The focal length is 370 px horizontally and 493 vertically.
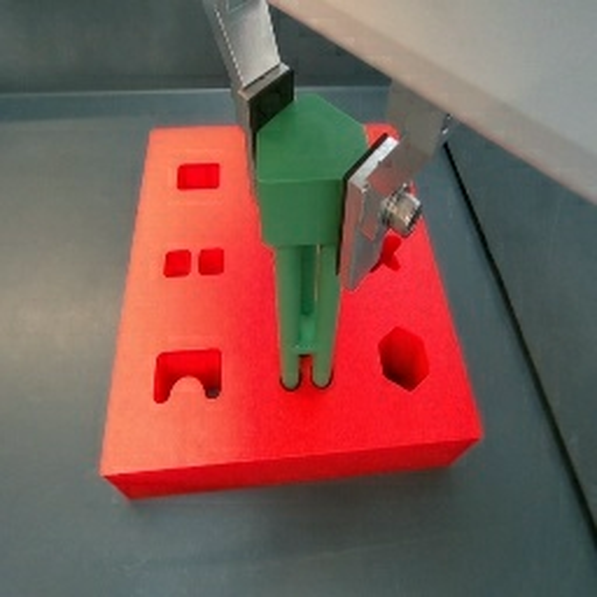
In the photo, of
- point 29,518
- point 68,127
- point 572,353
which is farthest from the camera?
point 68,127

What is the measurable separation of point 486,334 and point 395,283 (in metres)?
0.108

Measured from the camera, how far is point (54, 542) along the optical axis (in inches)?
9.14

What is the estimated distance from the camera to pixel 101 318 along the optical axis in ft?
0.991

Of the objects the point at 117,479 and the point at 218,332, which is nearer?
the point at 117,479

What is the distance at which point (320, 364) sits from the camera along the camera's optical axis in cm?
21.3

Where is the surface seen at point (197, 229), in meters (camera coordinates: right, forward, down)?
(-0.073, 0.282, -0.040)

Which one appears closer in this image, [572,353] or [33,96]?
[572,353]

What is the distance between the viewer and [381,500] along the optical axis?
25.4 cm

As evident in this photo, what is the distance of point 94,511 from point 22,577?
4.5cm

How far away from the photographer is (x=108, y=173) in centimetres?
37.1

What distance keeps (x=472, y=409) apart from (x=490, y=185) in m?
0.206

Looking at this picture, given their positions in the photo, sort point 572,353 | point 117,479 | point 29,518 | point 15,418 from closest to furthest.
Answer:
1. point 117,479
2. point 29,518
3. point 15,418
4. point 572,353

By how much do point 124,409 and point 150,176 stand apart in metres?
0.155

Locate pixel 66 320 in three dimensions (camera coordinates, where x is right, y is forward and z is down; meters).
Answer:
(-0.187, 0.299, 0.014)

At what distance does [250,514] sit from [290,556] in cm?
3.3

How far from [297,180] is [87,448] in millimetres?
225

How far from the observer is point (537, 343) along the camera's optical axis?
30.7cm

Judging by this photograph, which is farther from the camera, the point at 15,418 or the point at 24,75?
the point at 24,75

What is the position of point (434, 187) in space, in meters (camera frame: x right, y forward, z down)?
(0.154, 0.391, -0.089)

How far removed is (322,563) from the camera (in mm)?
236

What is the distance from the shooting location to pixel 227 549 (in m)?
0.236

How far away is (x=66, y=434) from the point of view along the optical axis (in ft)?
0.855
